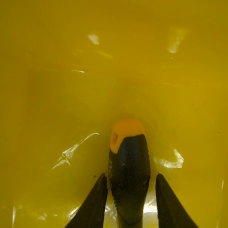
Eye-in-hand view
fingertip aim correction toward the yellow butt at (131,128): Right 0 mm; up 42 mm.
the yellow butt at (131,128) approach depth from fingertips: 6 mm.
